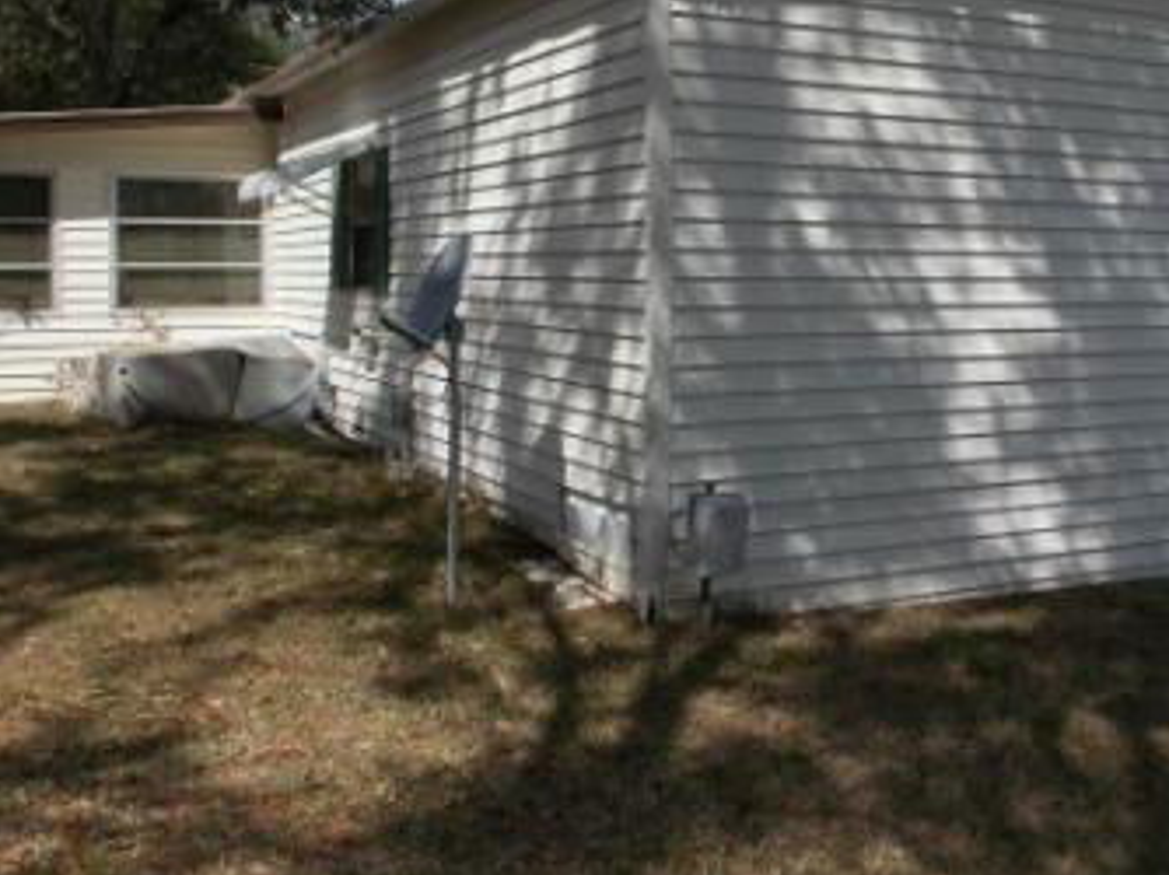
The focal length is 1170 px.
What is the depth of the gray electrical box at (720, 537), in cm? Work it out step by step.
Edges: (724, 484), (714, 580)
True size ~ 39.4 cm
Apparent size = sqrt((724 - 714)**2 + (580 - 484)**2) = 97 px
Depth = focal length * true size / apparent size = 1170 * 39.4 / 97 = 475.2 cm
